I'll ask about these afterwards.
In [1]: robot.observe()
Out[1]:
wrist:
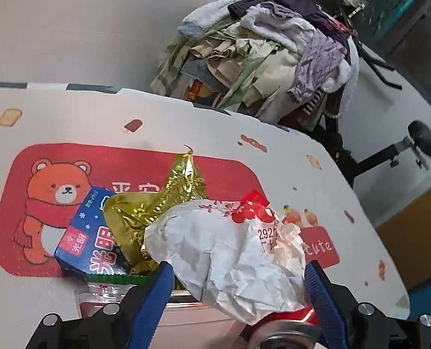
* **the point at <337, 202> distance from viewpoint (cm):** 47.0
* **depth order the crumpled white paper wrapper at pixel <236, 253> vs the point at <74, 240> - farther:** point at <74, 240>
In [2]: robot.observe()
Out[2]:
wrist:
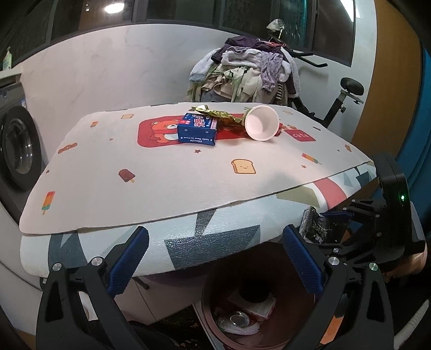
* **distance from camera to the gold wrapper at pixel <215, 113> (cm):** 34.9
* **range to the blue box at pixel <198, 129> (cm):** 32.2
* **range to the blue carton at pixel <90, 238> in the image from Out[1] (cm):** 17.0
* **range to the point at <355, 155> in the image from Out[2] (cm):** 41.8
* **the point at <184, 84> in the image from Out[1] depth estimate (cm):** 90.9
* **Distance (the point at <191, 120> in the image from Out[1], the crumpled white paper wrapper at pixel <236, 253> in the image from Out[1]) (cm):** 34.6
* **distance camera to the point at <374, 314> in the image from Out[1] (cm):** 5.7
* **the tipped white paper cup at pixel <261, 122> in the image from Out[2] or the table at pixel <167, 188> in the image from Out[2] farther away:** tipped white paper cup
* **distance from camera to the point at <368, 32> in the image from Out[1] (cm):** 120.0
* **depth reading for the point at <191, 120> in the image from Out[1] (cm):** 42.7
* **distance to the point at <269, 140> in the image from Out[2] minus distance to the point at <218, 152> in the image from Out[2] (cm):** 7.0
